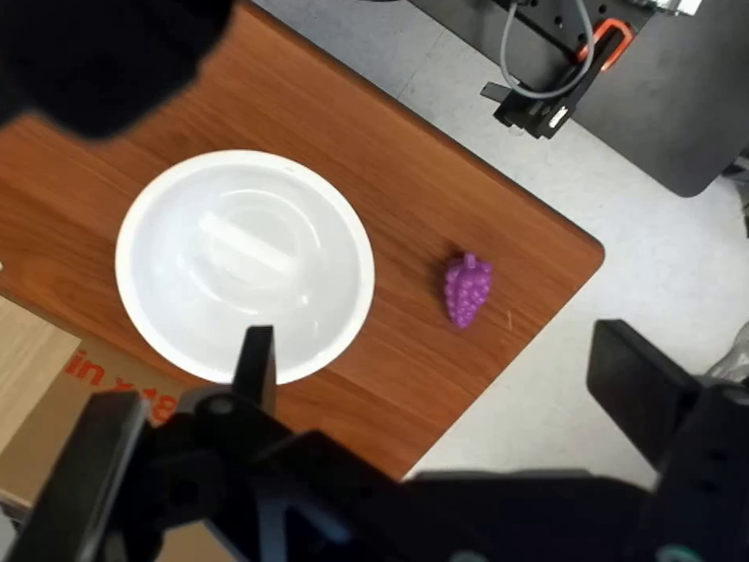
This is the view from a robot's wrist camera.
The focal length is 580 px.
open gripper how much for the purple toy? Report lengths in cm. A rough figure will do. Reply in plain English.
4 cm, roughly.
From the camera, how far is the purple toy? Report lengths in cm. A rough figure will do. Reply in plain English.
It's roughly 51 cm from the lens.
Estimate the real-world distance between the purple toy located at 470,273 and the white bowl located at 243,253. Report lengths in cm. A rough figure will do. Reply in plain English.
Approximately 21 cm.
